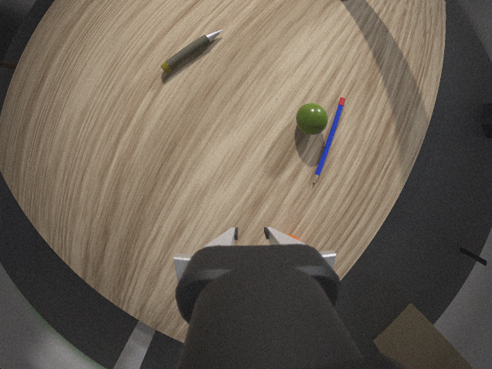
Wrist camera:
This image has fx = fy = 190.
- distance from camera to the pencil at pixel column 330, row 139: 250 millimetres.
- pixel column 167, row 4 z distance from camera: 211 millimetres.
- the marker at pixel column 188, row 51 z distance from camera: 217 millimetres.
- measured depth of the ball at pixel column 311, row 119: 213 millimetres.
- the pencil at pixel column 330, row 139–pixel column 456, row 141 distance: 2282 millimetres.
